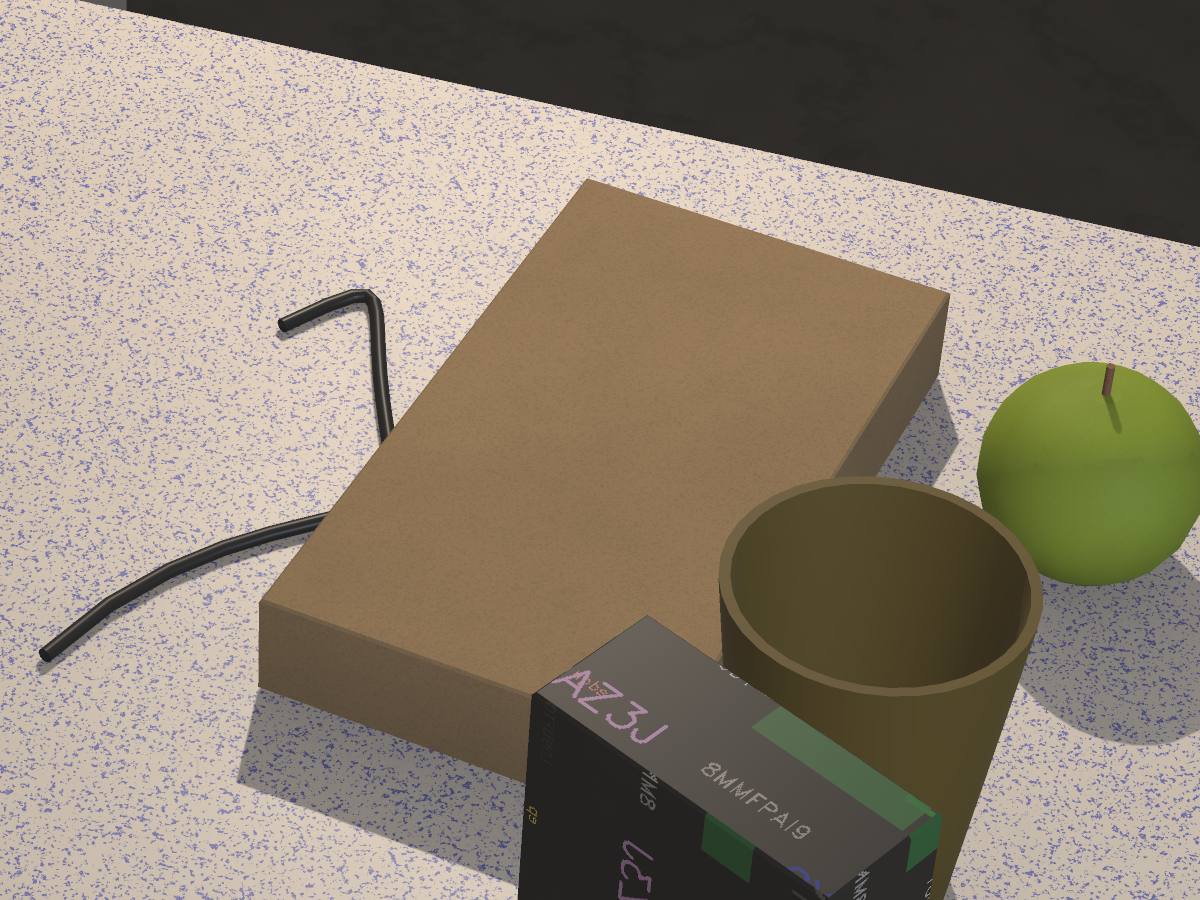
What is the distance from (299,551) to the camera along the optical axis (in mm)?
1143

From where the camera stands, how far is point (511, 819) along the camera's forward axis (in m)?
1.12

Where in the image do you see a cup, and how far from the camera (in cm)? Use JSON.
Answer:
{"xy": [886, 624], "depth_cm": 109.3}

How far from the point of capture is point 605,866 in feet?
3.01

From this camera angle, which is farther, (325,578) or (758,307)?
(758,307)

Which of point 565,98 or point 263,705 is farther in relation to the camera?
point 565,98

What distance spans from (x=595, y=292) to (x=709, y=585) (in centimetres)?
13.2

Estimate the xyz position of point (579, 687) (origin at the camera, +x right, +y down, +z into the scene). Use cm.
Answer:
(-0.5, 5.2, 90.8)

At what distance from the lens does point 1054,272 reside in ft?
4.31

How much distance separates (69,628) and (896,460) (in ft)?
0.84

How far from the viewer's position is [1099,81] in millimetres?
2483

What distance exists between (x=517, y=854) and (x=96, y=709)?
127 mm

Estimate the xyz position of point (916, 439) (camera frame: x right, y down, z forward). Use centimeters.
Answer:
(9.6, -0.3, 124.8)

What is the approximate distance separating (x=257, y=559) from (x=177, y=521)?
2.8 centimetres

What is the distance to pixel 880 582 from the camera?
1.09 metres

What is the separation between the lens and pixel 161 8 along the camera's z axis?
2481mm

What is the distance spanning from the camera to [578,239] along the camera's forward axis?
125.8cm

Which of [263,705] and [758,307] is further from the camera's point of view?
[758,307]
